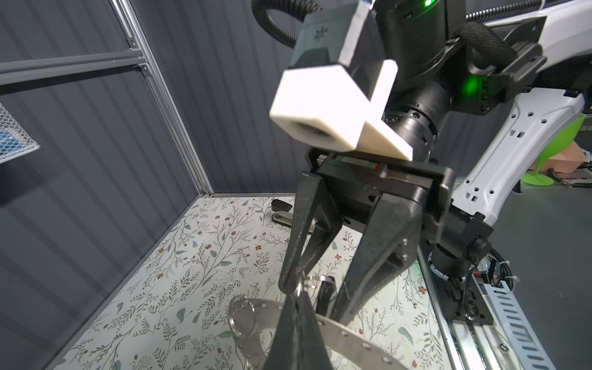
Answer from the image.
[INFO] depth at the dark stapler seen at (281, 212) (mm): 592
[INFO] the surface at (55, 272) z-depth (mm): 435
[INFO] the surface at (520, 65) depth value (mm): 155
